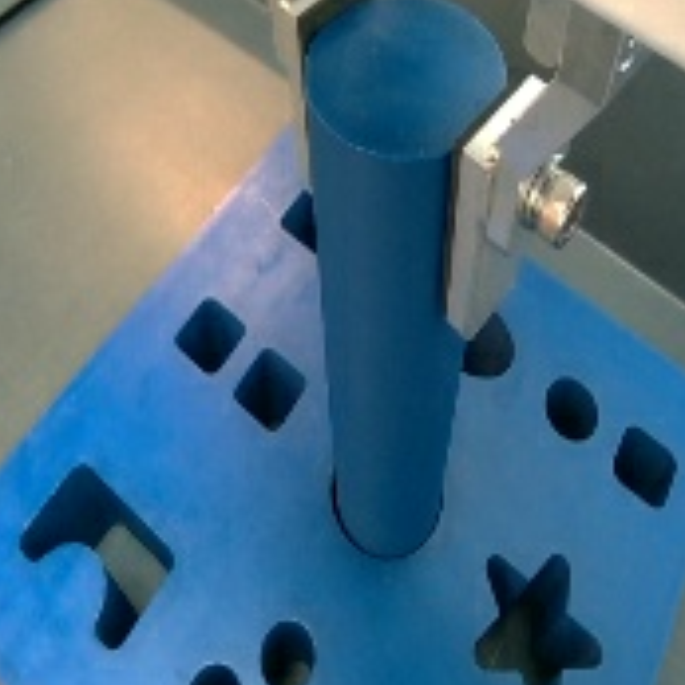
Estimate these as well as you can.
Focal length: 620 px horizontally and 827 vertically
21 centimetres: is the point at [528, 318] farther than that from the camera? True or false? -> true
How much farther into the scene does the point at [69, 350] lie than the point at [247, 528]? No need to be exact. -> 8 centimetres
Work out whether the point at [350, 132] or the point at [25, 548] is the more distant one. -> the point at [25, 548]
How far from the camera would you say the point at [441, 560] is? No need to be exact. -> 22 centimetres
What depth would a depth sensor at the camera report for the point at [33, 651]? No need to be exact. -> 21 centimetres
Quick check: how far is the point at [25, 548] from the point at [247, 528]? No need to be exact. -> 8 centimetres
